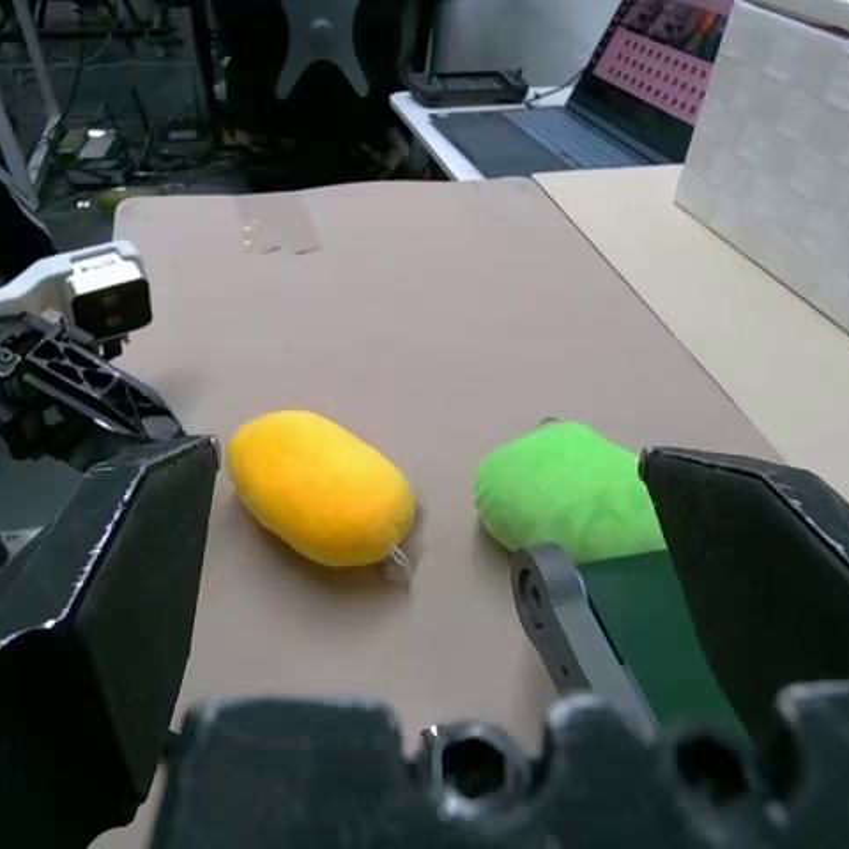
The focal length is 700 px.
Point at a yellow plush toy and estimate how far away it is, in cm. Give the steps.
Pixel: (310, 478)
Opposite edges: (237, 434), (398, 542)
Size in pixels = sqrt((398 - 237)^2 + (542 - 434)^2) = 194 px
Actual size ≈ 9.1 cm
Depth = focal length * actual size / size in pixels = 700 * 9.1 / 194 = 32.8 cm
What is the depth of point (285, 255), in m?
0.541
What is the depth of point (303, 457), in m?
0.308
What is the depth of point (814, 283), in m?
0.491
